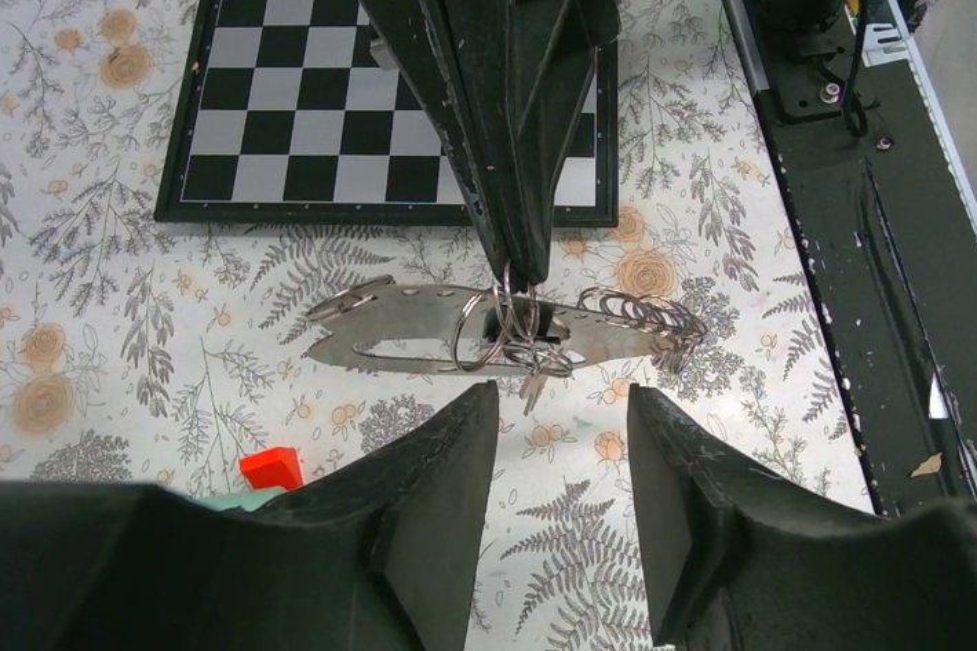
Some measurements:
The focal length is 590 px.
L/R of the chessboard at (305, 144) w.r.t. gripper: Left.
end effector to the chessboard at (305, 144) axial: 283 mm.
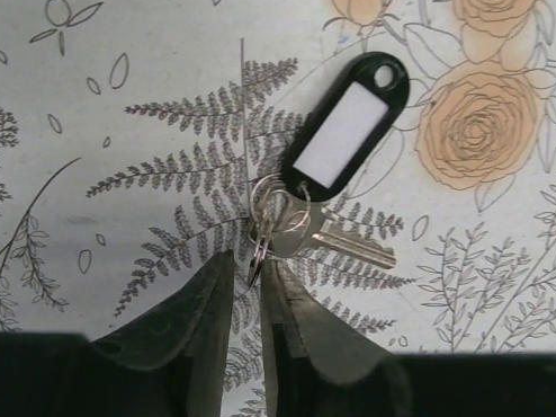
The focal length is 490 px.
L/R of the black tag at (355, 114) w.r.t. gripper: Right.
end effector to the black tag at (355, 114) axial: 30 mm.
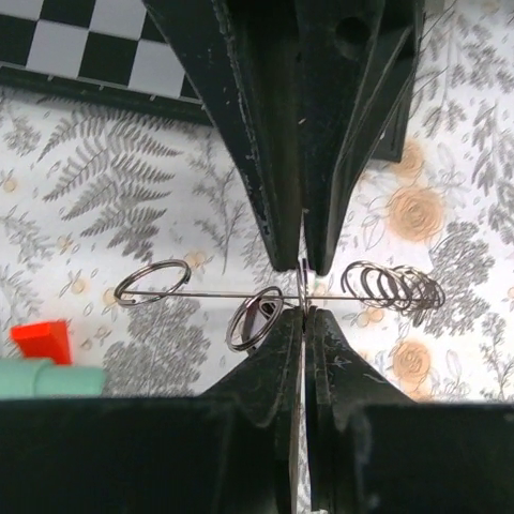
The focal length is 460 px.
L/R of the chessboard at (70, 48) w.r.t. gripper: Left.
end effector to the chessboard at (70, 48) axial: 234 mm.
